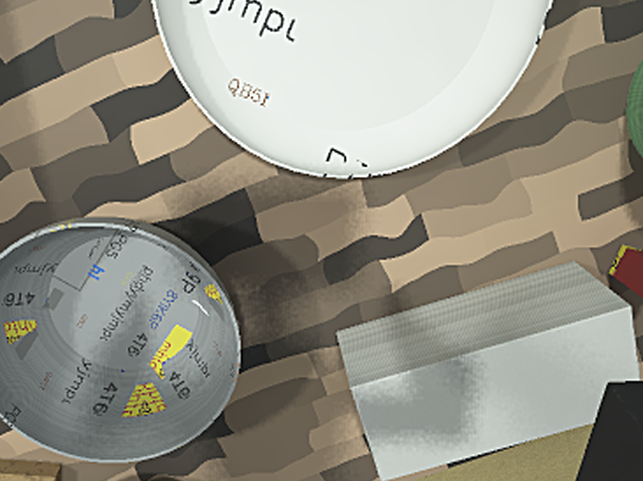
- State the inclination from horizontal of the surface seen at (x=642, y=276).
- 90°
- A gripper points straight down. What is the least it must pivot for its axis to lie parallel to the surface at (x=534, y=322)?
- 0°
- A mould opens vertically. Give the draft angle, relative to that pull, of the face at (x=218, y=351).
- 27°
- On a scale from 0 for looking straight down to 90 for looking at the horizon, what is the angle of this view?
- 21°
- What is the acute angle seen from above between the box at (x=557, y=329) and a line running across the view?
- 16°
